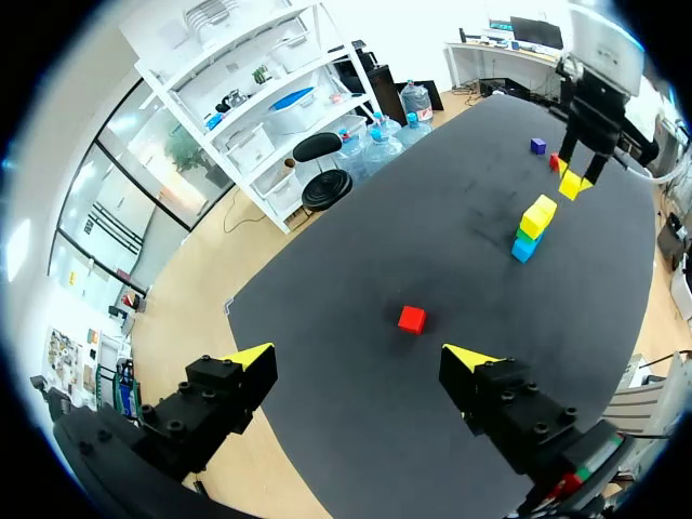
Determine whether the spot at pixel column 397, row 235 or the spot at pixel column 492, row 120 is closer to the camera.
The spot at pixel column 397, row 235 is in front.
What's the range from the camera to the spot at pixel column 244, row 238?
The depth is 197 cm.
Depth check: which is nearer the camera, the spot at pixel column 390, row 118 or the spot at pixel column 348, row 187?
The spot at pixel column 348, row 187 is nearer.
